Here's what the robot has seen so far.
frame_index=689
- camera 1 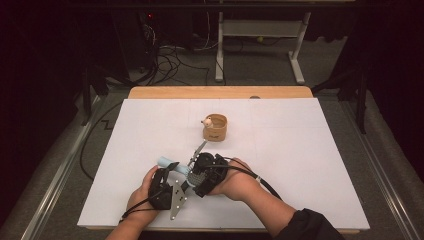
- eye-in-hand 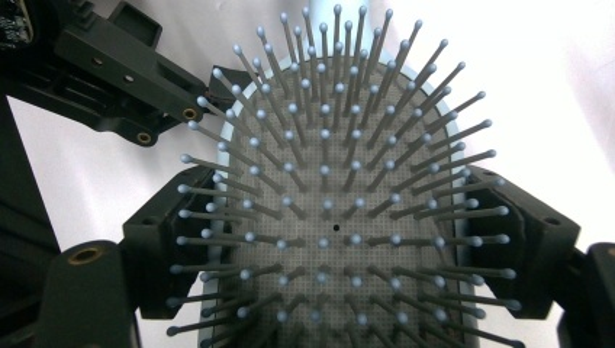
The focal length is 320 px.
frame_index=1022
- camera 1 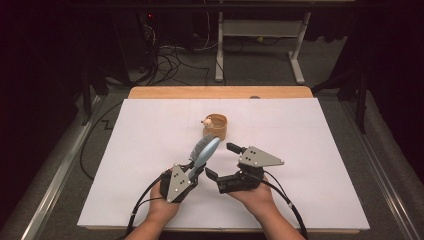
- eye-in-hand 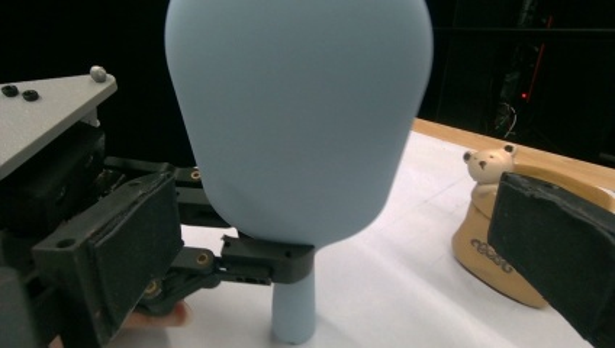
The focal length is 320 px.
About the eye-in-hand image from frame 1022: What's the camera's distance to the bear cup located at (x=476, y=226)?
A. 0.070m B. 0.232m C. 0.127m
B

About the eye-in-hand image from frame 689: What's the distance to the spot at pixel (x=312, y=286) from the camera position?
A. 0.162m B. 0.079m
B

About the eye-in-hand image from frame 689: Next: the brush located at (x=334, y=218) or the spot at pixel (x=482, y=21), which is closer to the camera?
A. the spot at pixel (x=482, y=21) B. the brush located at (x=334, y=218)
B

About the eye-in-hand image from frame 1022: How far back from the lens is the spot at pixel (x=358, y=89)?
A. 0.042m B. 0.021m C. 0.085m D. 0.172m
C

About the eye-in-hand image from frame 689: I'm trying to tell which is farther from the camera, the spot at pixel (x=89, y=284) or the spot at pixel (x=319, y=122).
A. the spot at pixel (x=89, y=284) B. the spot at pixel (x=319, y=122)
B

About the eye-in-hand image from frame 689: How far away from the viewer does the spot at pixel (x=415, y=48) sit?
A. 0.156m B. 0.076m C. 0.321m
A

